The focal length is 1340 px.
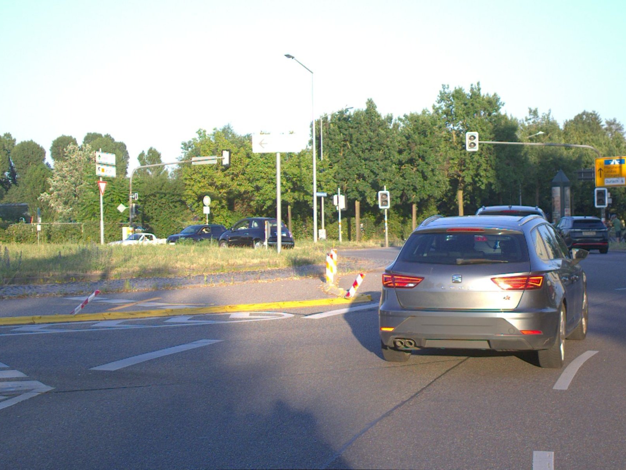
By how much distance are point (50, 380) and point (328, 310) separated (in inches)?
307

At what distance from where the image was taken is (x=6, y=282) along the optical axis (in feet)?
74.3

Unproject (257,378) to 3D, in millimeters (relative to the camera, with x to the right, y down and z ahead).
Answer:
(-492, 1257, 11860)

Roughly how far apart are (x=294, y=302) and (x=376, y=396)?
8515 mm

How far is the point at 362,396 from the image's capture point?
1095cm

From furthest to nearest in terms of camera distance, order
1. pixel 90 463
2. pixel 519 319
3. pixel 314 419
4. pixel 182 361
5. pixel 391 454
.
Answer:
1. pixel 182 361
2. pixel 519 319
3. pixel 314 419
4. pixel 391 454
5. pixel 90 463

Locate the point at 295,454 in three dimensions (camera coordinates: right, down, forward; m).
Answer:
(-0.11, 1.36, 8.34)

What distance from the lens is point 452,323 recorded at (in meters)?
11.6

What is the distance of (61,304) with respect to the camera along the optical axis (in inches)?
764

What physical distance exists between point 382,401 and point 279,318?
7.04m

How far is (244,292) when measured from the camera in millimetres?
22205

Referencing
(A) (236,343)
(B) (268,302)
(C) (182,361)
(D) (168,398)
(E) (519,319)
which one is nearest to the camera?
(D) (168,398)

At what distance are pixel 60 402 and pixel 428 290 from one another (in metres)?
3.42

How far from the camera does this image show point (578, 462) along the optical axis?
26.9 ft

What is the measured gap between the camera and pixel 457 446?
8.65m

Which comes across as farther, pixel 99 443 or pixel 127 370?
pixel 127 370

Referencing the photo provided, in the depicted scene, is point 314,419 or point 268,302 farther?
point 268,302

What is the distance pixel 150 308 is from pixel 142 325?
8.59ft

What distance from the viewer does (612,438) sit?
29.6ft

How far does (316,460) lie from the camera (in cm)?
811

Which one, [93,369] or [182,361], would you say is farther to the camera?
[182,361]

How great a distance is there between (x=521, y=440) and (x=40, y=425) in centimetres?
327

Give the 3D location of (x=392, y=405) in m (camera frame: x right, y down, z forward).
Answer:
(0.62, 1.32, 10.44)
